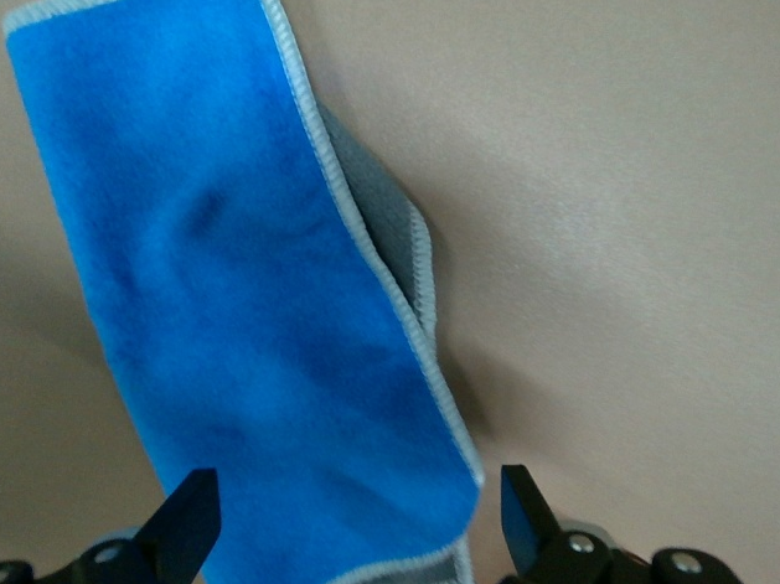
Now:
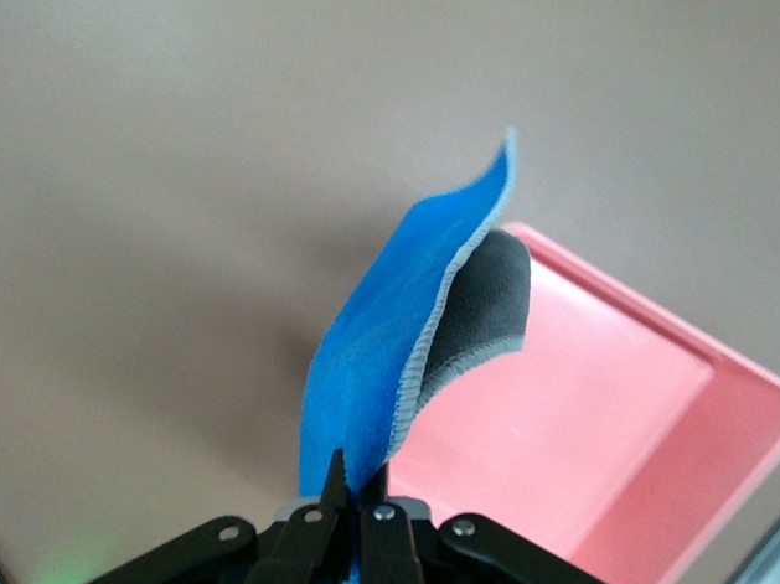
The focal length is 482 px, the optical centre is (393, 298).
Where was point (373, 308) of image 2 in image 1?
moved
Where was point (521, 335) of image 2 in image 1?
moved
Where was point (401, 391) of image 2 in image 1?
moved
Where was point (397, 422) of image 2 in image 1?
moved
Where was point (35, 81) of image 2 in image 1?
out of view
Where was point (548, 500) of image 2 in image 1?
out of view
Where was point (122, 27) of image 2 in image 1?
out of view
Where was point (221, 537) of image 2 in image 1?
on the gripper
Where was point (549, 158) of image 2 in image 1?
[741, 393]
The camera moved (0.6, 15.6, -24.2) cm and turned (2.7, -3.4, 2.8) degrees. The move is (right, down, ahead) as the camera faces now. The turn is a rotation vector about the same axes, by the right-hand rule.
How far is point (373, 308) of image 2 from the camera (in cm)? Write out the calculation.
Match in image 1: it moved, so can't triangulate
Depth ≈ 17.7 cm
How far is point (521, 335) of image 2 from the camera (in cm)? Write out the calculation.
Match in image 1: it moved, so can't triangulate
Depth ≈ 16.9 cm
